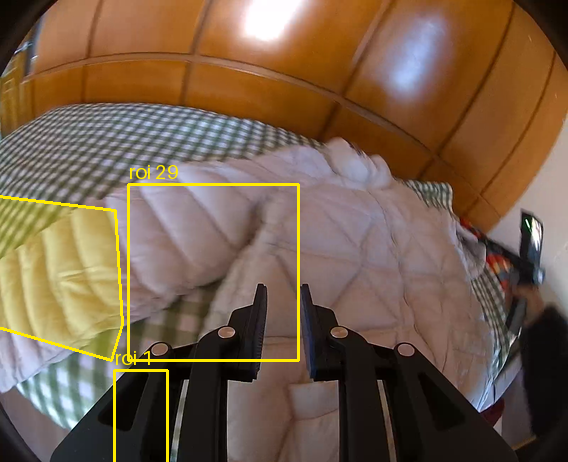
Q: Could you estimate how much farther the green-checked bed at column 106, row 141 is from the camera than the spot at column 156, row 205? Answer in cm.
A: Compared with the spot at column 156, row 205, the green-checked bed at column 106, row 141 is farther from the lens by 7.8 cm.
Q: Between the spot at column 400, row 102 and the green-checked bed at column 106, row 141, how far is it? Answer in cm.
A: The green-checked bed at column 106, row 141 and the spot at column 400, row 102 sit about 73.4 cm from each other.
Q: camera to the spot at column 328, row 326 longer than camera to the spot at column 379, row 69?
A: No.
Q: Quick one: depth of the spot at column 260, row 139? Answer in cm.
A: The camera is separated from the spot at column 260, row 139 by 43.3 cm.
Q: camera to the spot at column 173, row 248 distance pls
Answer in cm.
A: The range from the camera to the spot at column 173, row 248 is 17.8 cm.
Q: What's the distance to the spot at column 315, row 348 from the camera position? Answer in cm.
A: In camera coordinates, the spot at column 315, row 348 has a depth of 7.1 cm.
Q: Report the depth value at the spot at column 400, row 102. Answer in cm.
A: The photo places the spot at column 400, row 102 at a depth of 48.5 cm.
